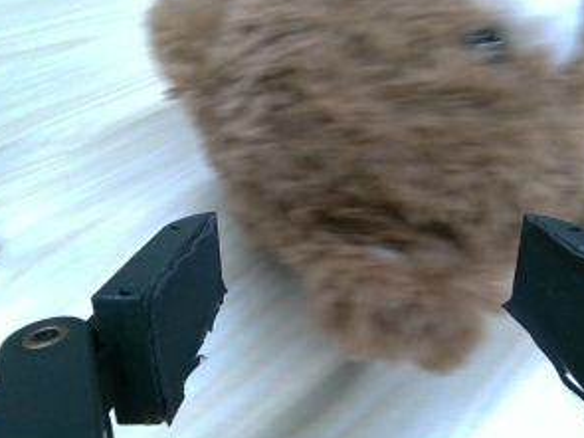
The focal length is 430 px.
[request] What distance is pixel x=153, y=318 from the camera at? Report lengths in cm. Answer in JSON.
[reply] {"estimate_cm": 7.0}
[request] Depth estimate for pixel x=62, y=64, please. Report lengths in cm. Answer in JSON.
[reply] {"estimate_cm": 23.3}
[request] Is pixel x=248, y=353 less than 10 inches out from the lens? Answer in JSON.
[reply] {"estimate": true}
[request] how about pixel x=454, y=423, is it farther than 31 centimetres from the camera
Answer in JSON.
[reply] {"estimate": false}
